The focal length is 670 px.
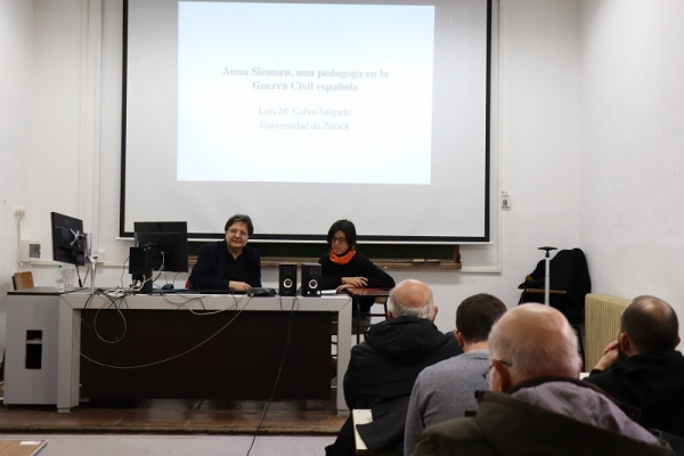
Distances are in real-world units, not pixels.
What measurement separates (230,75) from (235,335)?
2.90 metres

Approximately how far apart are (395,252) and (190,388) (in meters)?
2.56

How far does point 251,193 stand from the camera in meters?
6.27

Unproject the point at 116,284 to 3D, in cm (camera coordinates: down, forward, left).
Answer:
(53, 635, 213)

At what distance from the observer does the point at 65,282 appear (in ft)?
15.6

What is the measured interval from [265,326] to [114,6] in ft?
12.4

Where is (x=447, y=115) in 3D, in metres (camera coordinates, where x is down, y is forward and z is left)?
(-1.05, 6.30, -0.99)

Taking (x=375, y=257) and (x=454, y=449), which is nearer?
(x=454, y=449)

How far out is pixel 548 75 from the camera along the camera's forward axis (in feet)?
20.9

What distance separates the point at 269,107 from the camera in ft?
20.6

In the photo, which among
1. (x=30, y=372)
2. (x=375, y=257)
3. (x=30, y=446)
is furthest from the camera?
(x=375, y=257)

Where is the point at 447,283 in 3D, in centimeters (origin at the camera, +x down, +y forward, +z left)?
(52, 634, -100)

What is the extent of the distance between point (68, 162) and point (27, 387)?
2.64 m

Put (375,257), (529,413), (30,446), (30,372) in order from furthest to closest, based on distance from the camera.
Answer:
(375,257) > (30,372) > (30,446) > (529,413)

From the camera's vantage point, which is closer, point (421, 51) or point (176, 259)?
point (176, 259)

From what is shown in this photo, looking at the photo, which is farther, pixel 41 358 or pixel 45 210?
pixel 45 210

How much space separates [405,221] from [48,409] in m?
3.37

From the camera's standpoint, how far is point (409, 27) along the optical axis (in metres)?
6.35

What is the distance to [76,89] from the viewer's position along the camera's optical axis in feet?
20.9

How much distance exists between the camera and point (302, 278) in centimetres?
443

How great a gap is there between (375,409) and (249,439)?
175 cm

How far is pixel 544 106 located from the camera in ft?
20.9

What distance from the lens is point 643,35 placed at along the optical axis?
4973 millimetres
